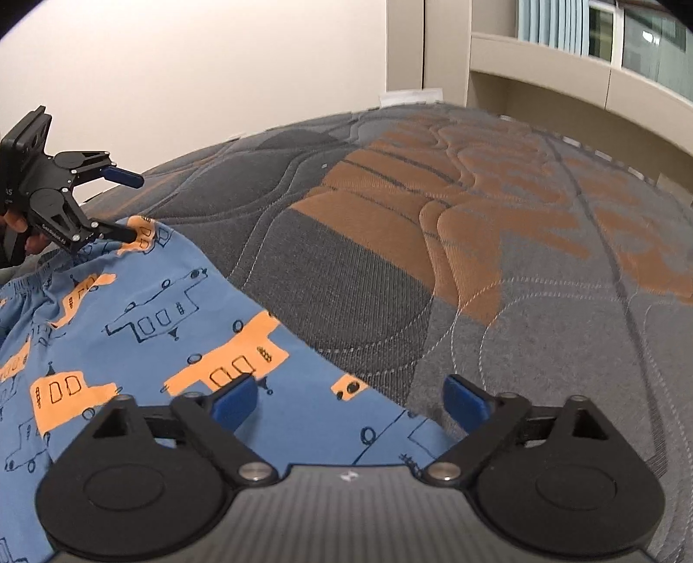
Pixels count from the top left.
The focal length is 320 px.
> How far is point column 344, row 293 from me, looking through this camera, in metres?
Around 0.237 m.
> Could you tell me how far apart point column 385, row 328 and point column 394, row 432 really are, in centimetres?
Around 7.9 cm.
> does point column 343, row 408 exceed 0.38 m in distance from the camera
No.
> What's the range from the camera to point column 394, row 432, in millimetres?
Around 143 mm.
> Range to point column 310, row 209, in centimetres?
Around 33.9 cm.
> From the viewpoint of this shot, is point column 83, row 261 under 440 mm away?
Yes.
